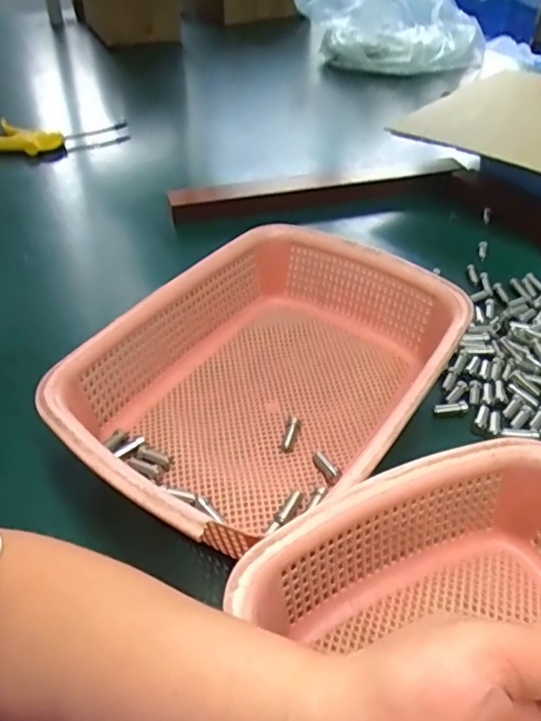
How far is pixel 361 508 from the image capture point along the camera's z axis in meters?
0.298

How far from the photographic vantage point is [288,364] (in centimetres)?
47.5

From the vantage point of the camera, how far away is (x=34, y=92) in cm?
86.1

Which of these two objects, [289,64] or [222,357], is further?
[289,64]

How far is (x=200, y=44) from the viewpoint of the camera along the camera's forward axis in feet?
3.183

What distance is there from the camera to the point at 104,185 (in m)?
1.035

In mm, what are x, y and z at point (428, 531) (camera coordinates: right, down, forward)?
(95, 103, 333)

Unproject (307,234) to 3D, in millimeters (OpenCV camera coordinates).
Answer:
(32, -111, 486)

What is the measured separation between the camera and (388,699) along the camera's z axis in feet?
0.569

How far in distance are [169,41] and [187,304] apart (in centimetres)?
66.8

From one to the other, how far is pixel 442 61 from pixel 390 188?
428 millimetres

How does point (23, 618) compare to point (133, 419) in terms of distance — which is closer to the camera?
point (23, 618)

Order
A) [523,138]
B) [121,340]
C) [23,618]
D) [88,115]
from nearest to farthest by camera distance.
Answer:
[23,618] < [121,340] < [523,138] < [88,115]

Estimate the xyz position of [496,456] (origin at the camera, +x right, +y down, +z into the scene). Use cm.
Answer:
(12.8, 5.4, 31.4)

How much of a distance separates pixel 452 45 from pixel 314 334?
0.724 m

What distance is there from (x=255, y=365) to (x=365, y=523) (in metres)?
0.199

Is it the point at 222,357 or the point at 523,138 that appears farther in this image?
the point at 523,138

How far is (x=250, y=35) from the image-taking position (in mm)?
1002

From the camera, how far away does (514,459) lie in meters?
0.313

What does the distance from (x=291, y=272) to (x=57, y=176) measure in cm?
55.4

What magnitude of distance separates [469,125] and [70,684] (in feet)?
2.278

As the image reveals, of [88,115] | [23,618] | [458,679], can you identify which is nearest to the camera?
[458,679]

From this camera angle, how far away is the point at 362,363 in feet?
1.542
